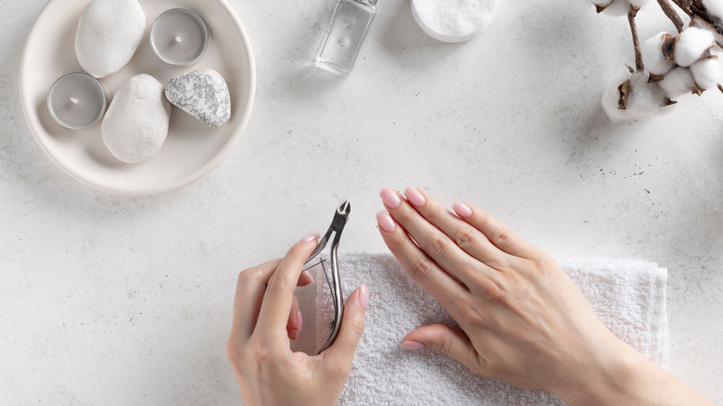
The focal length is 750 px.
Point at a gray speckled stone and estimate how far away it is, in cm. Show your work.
Position in the image: (201, 96)
Endpoints: (171, 80), (230, 112)
Apparent size = sqrt((230 - 171)**2 + (112 - 80)**2) = 67 px
Actual size ~ 4.3 cm
Depth = focal length * actual size / apparent size = 750 * 4.3 / 67 = 48.1 cm
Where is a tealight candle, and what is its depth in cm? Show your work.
Position in the image: (77, 101)
Endpoints: (47, 103), (107, 98)
Apparent size = sqrt((107 - 47)**2 + (103 - 98)**2) = 60 px
Actual size ~ 3.9 cm
Depth = focal length * actual size / apparent size = 750 * 3.9 / 60 = 48.8 cm
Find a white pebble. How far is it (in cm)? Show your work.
Position in the image: (136, 120)
Endpoints: (124, 161), (149, 75)
Apparent size = sqrt((149 - 124)**2 + (161 - 75)**2) = 90 px
Actual size ~ 5.8 cm
Depth = focal length * actual size / apparent size = 750 * 5.8 / 90 = 48.3 cm
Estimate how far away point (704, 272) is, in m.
0.515
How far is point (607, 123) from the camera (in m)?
0.516
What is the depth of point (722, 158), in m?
0.517
